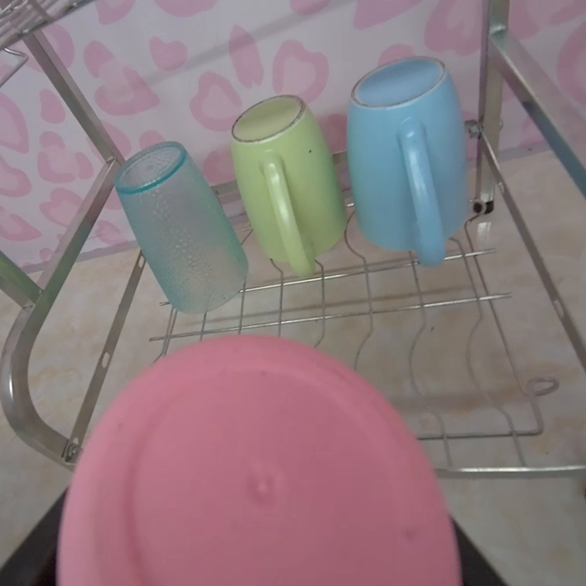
If the pale blue textured tumbler seen at <192, 250> and the green mug traded places, would the green mug end up to the right or left of the pale blue textured tumbler seen at <192, 250>?
left

If this photo were printed on thin paper and held up to a light, would the green mug look to the left or right of the pale blue textured tumbler seen at <192, 250> when seen from the back?
left

If depth is the z coordinate along the optical axis, pointing away from the lens, is the depth of the opaque pink tumbler seen at <254, 499> higher than that of the green mug?
no

